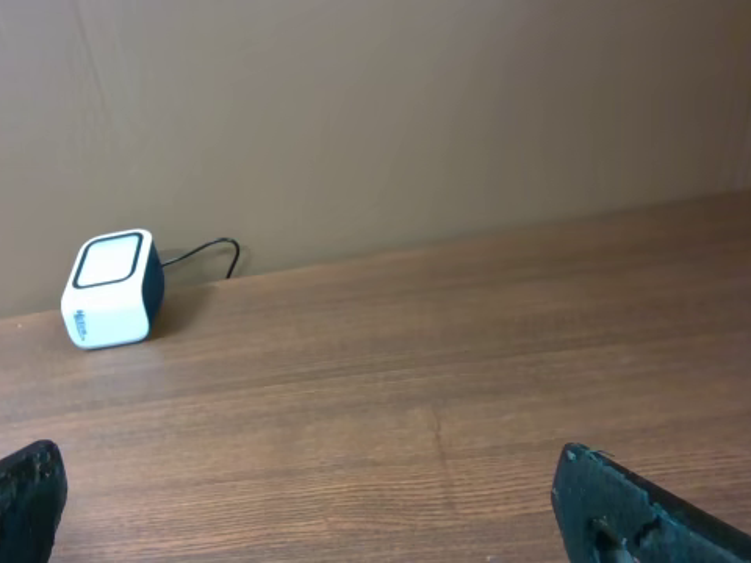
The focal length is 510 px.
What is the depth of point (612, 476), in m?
0.08
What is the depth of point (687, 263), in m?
0.48
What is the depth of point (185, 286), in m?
0.67
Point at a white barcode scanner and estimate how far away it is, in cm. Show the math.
Pixel: (114, 290)
Endpoints: (61, 298), (162, 281)
Apparent size = √((162 − 61)² + (298 − 281)²) = 102 px
Actual size ≈ 10.7 cm
Distance from the camera = focal length × actual size / apparent size = 510 × 10.7 / 102 = 53.5 cm
